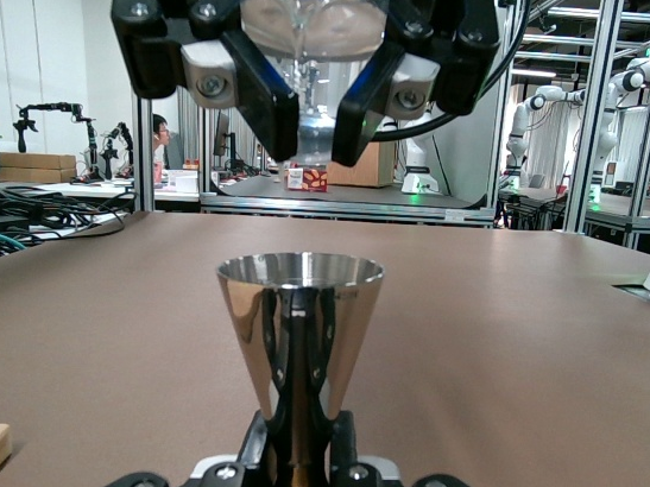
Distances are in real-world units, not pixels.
Operator: distance pixel [176, 183] and pixel [333, 146]
A rough figure will do.
Robot: Just about 1922 mm.
Operator: Would you say pixel [176, 183] sits under 1100 mm away from the camera? Answer yes or no.
Robot: No.
Operator: Need the closer of pixel [642, 293] and pixel [595, 415] to the camera.
Robot: Pixel [595, 415], by the look of it.
Operator: So how much further back is pixel [441, 309] than pixel [333, 146], then? A rough figure will do.
Robot: Approximately 346 mm.
Operator: Determine the additional camera distance of pixel [79, 380] over pixel [65, 434]. A rough figure will do.
Robot: Depth difference is 63 mm.
